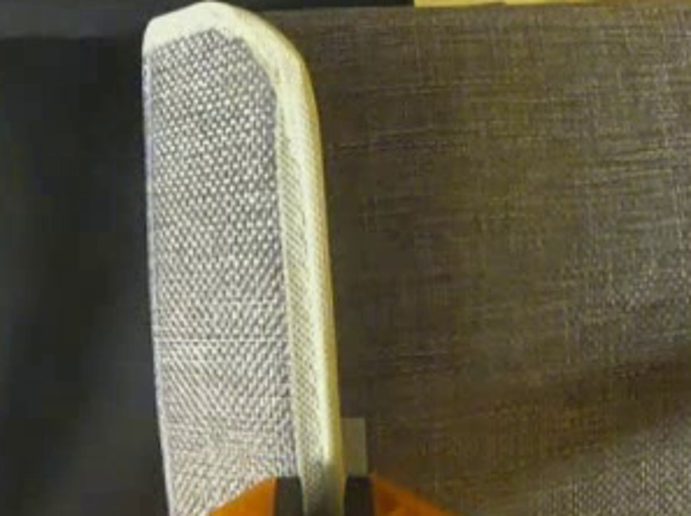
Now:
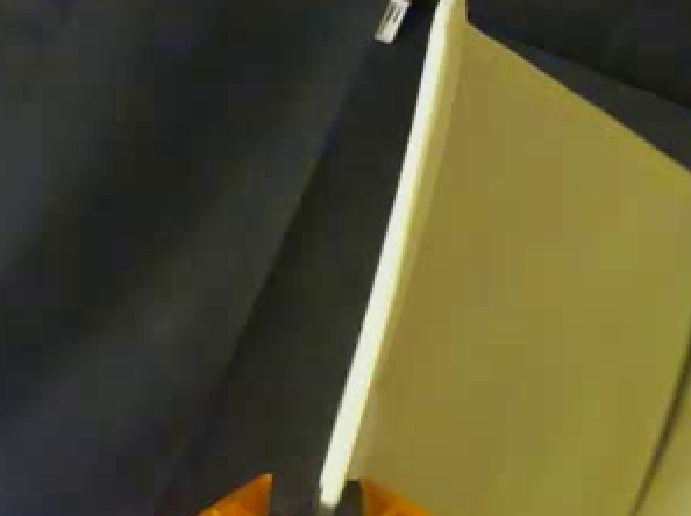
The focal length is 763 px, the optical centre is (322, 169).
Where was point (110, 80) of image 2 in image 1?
[19, 202]
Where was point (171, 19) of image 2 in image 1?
[42, 137]
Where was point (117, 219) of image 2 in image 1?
[72, 310]
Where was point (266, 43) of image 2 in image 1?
[121, 127]
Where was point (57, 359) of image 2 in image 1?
[78, 436]
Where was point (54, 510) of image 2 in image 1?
out of view
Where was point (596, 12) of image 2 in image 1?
out of view
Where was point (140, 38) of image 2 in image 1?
[27, 160]
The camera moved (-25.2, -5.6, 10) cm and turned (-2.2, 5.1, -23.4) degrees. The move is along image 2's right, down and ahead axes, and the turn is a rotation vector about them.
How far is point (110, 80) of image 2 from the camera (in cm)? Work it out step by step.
Same point in image 1: (19, 202)
Lens distortion: too large to triangulate
Depth: about 92.3 cm
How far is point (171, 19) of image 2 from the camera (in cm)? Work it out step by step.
Same point in image 1: (42, 137)
Lens distortion: too large to triangulate
Depth: about 93.7 cm
